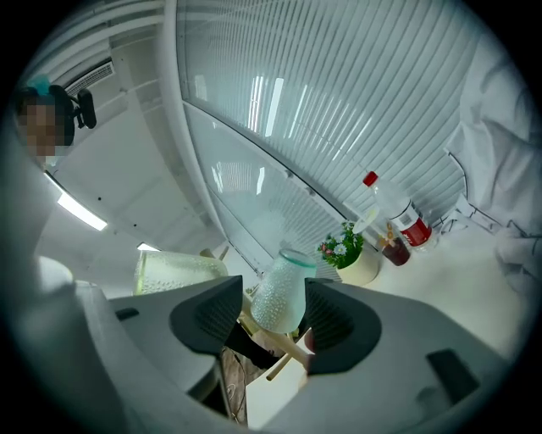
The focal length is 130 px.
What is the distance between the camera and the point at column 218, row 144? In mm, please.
790 mm.
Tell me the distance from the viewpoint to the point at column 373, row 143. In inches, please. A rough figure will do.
10 in.
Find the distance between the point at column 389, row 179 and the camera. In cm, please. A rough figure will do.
26 cm.
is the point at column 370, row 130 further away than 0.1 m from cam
Yes.
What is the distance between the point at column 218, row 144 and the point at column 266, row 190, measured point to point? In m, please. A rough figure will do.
0.50 m.
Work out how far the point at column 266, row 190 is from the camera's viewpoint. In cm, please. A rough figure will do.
70 cm.
